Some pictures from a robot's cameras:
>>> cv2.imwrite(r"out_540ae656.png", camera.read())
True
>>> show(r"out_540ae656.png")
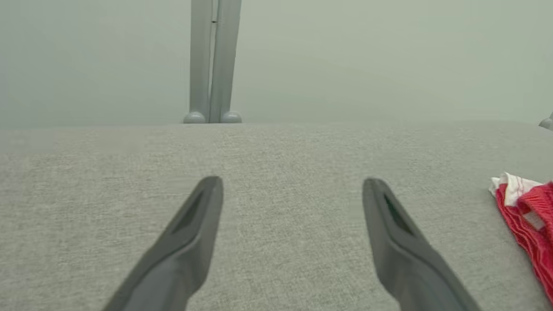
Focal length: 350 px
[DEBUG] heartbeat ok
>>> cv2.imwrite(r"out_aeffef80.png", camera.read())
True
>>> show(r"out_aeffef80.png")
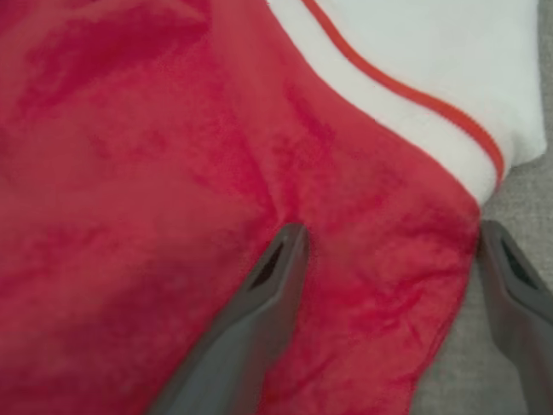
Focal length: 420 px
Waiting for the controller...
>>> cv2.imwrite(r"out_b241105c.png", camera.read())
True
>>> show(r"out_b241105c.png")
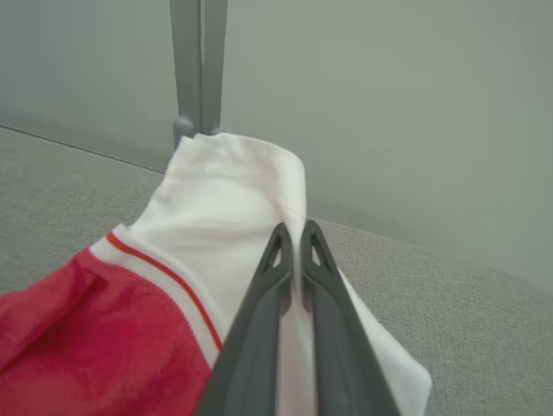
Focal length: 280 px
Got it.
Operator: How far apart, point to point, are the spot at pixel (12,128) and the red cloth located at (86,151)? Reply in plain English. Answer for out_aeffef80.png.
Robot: That's roughly 2 cm.
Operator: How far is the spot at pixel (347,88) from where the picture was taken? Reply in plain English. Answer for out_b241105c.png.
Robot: It's about 40 cm away.
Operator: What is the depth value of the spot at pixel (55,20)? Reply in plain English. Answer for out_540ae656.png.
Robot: That's 50 cm.
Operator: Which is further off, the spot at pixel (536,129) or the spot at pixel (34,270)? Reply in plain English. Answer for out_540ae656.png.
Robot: The farther one is the spot at pixel (536,129).
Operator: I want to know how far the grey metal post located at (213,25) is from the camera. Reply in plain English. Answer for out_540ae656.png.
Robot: It's 58 cm away.
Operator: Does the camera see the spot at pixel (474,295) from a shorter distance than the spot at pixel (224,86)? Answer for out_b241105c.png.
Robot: yes
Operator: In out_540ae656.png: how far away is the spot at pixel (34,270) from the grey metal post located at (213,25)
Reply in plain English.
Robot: Just about 49 cm.
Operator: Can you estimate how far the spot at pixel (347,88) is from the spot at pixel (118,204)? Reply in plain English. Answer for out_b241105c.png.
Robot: Estimated: 33 cm.
